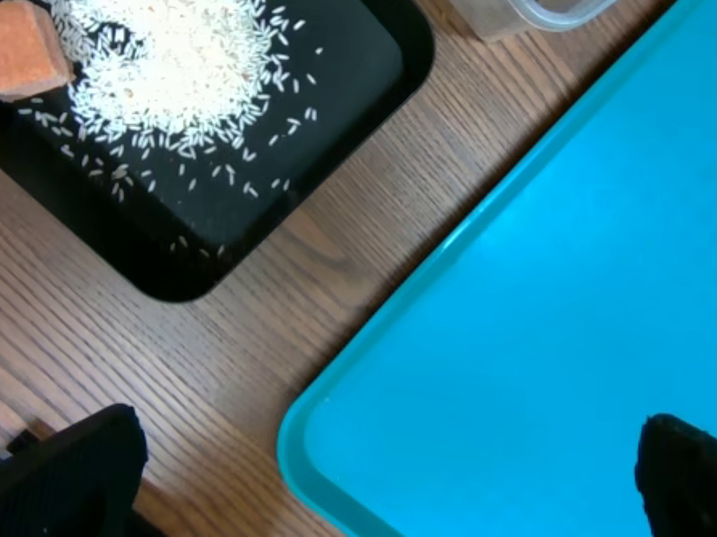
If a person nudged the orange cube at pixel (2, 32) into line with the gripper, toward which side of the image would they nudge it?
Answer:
Right
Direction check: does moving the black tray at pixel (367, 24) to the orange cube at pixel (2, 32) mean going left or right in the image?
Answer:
Left
